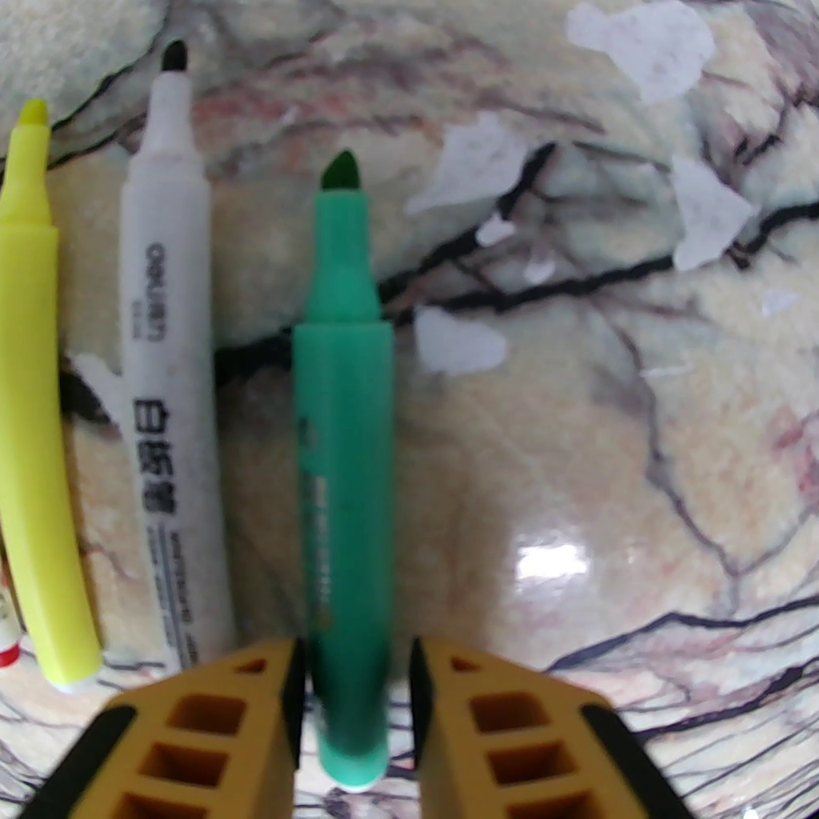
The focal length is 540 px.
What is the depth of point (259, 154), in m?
0.08
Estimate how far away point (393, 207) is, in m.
0.08
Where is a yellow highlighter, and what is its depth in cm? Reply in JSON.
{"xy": [19, 243], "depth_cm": 7.4}
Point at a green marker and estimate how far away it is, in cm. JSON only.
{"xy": [343, 348], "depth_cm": 7.2}
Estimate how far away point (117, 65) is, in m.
0.08
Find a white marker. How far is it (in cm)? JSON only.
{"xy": [165, 197], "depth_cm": 7.1}
